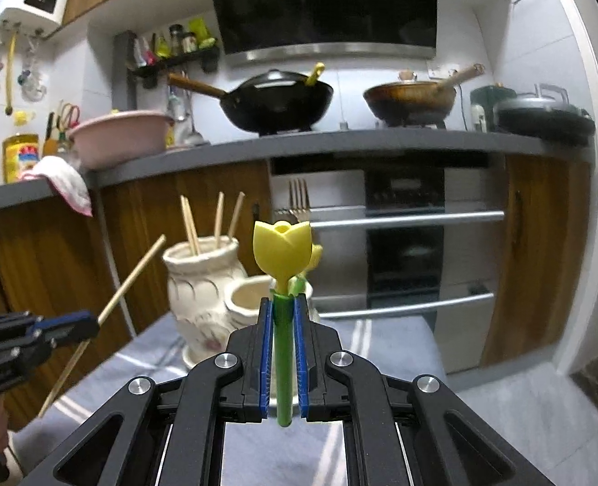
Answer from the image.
Determine whether the surface at (376, 376) or the surface at (408, 78) is closer to the camera.
surface at (376, 376)
Please tell me the depth of the surface at (257, 12) as seen from the camera. [mm] Leave out the unit.
809
How far is the surface at (257, 12) from the surface at (226, 374) (mm)? Leave out the unit.
1190
How much distance separates the camera from the surface at (226, 374) (mm)? Leave out the unit.
72
I want the one farther from the camera, the surface at (243, 14) or the surface at (133, 82).
surface at (133, 82)
How far away from the viewer does the surface at (272, 442) sit (mm)? Leave out the unit.
208
Based on this photo, what's the distance between the surface at (272, 442) and the surface at (133, 82) (mm)? Leave out the unit.
1438
